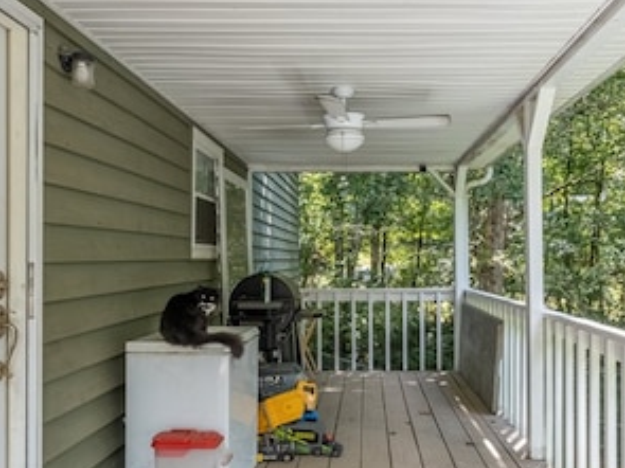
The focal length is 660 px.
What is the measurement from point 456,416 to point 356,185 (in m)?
8.78

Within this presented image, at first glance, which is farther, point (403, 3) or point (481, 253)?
point (481, 253)

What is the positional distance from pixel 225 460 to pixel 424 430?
1.91m

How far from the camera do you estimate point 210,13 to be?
9.28 ft

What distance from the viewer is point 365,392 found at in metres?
5.89

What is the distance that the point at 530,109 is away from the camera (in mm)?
3978

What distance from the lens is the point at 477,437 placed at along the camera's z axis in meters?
4.34

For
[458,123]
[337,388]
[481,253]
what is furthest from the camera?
[481,253]

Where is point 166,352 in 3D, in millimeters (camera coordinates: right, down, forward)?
(-689, 570, 3188)

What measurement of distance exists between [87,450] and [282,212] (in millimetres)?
6719

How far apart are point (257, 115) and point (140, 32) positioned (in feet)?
5.65

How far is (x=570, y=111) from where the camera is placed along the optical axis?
34.2 feet

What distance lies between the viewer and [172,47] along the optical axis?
330 centimetres

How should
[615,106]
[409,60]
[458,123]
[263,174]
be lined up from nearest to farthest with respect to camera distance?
1. [409,60]
2. [458,123]
3. [263,174]
4. [615,106]

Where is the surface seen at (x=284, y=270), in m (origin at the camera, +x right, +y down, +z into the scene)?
(-0.38, 0.54, 9.78)

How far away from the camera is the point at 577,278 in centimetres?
983

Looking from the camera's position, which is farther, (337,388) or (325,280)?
(325,280)

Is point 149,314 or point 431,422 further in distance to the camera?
point 431,422

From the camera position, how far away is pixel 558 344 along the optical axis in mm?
3511

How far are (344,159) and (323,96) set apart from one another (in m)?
2.84

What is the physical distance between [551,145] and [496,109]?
283 inches

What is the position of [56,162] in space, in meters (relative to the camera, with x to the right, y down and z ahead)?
(-1.04, -0.29, 2.83)

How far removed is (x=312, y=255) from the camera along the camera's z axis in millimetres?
14391
